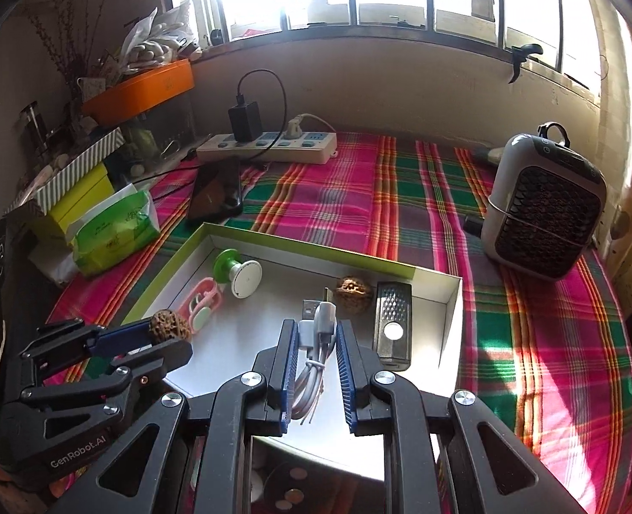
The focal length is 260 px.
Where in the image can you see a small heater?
[544, 215]

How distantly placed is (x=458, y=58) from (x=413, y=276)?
1.410 ft

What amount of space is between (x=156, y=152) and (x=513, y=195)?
61.1 centimetres

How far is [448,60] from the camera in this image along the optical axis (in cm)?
32.6

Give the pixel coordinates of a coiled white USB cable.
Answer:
[316, 343]

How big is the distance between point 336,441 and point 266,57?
0.61 meters

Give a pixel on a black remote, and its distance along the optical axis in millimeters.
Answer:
[393,319], 173 millimeters

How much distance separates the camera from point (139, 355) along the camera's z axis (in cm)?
11.0

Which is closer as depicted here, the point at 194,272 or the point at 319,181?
the point at 194,272

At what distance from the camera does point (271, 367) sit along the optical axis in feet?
0.28

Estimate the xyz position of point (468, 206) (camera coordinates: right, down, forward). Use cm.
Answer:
(19.6, -6.6, 29.4)

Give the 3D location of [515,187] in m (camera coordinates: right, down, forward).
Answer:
(0.165, -0.058, 0.166)

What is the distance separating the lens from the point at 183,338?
0.456 feet

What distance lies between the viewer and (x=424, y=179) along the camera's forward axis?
33.7 centimetres

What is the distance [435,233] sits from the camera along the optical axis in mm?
261

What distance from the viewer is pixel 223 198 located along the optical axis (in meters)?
0.32

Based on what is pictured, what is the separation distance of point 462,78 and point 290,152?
0.35m

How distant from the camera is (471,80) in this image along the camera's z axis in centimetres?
33.5

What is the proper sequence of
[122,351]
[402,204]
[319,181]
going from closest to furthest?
[122,351]
[402,204]
[319,181]

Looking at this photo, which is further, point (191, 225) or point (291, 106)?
point (291, 106)
